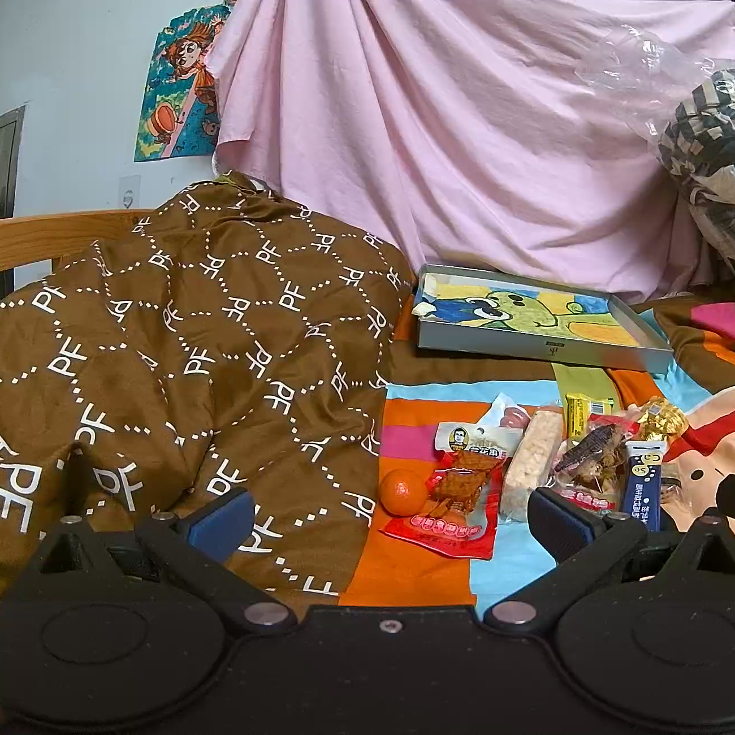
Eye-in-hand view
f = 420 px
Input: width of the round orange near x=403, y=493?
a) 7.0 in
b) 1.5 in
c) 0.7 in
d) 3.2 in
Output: b) 1.5 in
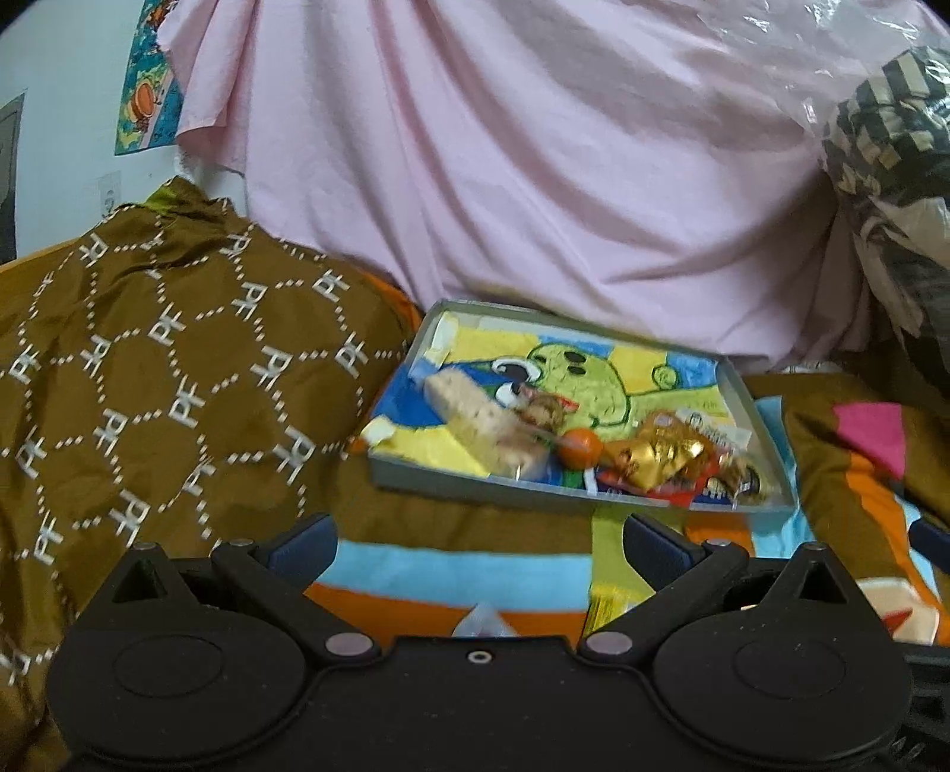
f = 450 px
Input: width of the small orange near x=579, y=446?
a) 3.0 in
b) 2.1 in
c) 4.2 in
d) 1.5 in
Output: d) 1.5 in
